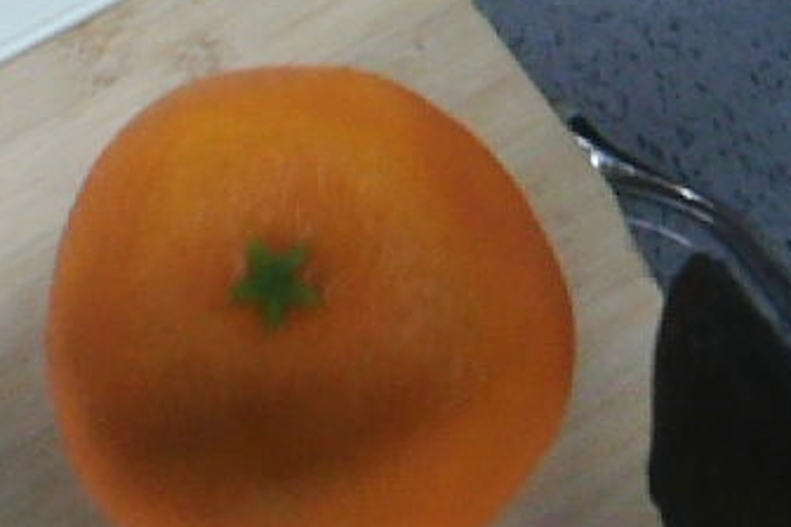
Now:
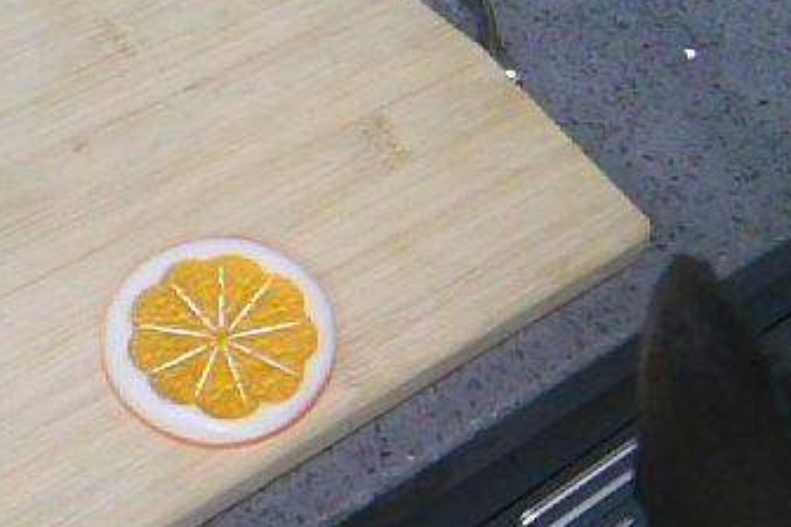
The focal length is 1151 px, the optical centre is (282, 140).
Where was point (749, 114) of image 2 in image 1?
out of view
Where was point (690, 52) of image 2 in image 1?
out of view
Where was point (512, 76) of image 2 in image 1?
out of view
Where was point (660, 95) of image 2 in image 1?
out of view
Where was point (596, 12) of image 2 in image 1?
out of view
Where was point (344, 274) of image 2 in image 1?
out of view
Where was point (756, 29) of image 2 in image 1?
out of view
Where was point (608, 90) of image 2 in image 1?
out of view
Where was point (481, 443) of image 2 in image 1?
out of view
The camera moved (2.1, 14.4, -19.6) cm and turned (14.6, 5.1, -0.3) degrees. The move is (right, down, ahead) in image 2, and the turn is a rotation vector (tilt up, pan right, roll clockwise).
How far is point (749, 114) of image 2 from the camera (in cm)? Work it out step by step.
In image 1: out of view, so can't triangulate
Estimated depth ≈ 36.1 cm
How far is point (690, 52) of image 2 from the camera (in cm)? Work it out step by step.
In image 1: out of view, so can't triangulate
Estimated depth ≈ 37.6 cm
